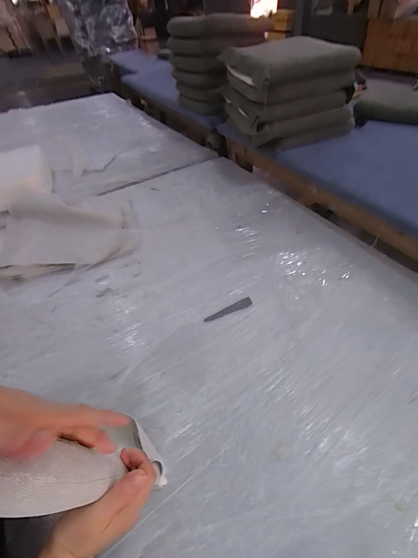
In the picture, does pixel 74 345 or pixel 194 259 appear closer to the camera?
pixel 74 345

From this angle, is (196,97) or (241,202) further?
(196,97)

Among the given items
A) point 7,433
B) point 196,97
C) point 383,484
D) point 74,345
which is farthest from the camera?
point 196,97

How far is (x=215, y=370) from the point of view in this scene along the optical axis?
656mm

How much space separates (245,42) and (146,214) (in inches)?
36.85

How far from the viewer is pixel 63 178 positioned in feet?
5.472

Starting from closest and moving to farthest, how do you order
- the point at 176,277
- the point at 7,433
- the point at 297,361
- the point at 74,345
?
the point at 7,433 → the point at 297,361 → the point at 74,345 → the point at 176,277

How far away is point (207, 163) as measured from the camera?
1.482m

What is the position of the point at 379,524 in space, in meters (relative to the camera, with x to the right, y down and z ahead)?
(0.293, 0.422, 0.413)

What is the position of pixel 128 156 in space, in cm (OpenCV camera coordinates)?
(-47.3, -71.5, 170.0)

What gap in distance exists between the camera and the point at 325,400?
0.570 metres

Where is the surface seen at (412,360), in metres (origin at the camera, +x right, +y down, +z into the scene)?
(0.490, 0.197, 0.612)

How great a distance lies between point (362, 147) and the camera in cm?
109.9

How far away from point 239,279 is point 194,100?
4.119 ft

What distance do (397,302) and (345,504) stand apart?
0.538 metres

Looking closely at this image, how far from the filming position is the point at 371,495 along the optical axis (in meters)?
0.441

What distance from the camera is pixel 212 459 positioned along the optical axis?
51.4 centimetres

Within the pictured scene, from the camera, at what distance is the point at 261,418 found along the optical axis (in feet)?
1.845

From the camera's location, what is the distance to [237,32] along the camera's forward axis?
134.3 cm

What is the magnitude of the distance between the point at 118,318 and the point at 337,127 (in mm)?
1168

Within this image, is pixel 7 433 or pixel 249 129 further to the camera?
pixel 249 129

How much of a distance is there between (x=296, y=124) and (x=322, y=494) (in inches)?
48.63

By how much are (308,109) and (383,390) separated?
1.064m
